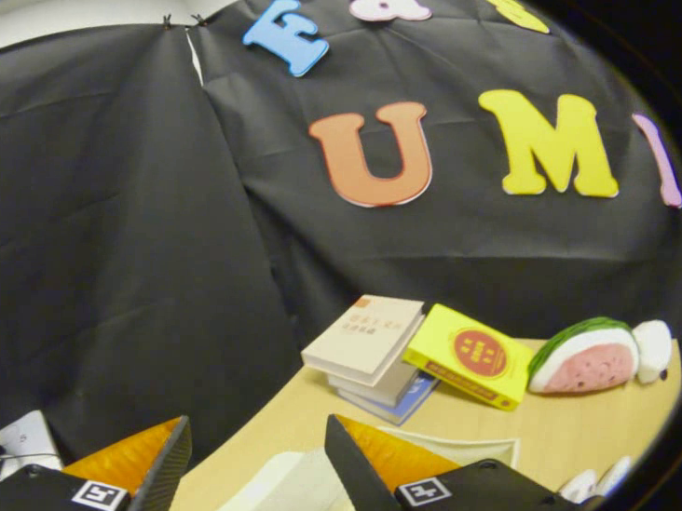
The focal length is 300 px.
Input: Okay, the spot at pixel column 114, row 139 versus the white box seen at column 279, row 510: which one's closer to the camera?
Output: the white box seen at column 279, row 510
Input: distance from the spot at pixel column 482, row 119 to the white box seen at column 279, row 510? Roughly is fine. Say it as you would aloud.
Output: one hundred centimetres
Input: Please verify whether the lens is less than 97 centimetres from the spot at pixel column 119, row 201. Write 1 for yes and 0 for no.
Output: 1
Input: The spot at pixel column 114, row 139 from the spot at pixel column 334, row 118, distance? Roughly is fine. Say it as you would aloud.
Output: sixty-one centimetres
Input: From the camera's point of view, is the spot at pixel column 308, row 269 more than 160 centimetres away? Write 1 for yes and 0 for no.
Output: 0
